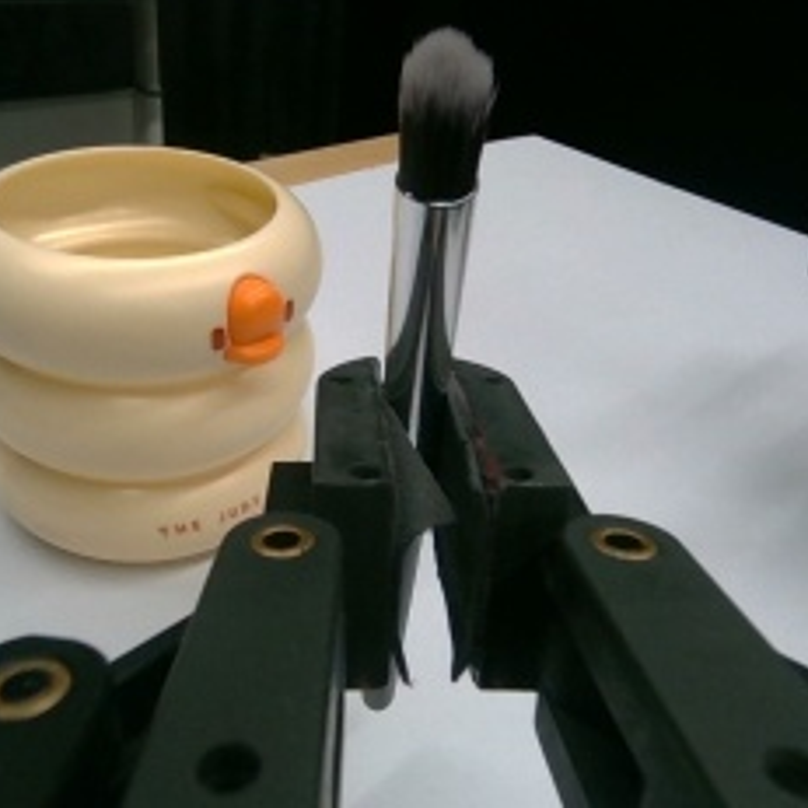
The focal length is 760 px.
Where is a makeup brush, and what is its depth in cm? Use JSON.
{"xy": [449, 82], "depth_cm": 7.8}
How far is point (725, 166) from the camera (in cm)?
103.5
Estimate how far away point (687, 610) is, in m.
0.063
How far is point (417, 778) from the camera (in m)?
0.184
